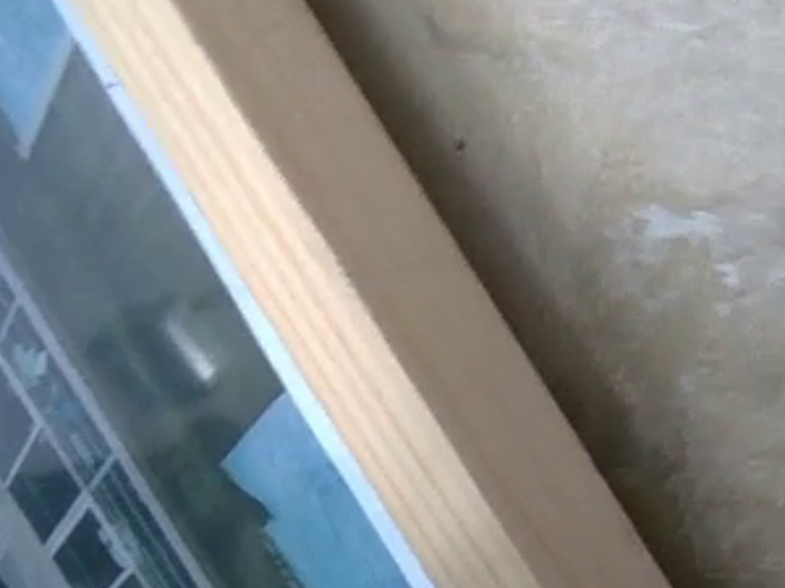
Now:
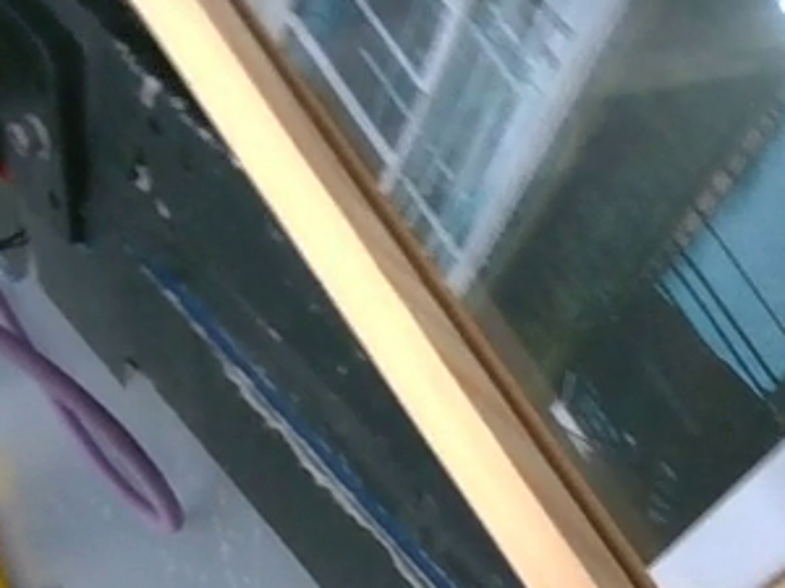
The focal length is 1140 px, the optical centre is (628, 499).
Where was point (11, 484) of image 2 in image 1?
out of view
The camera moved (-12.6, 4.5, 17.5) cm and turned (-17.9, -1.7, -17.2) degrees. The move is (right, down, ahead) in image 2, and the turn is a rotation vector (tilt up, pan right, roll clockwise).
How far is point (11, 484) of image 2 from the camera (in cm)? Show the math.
Match in image 1: out of view, so can't triangulate
Estimated depth ≈ 57.2 cm
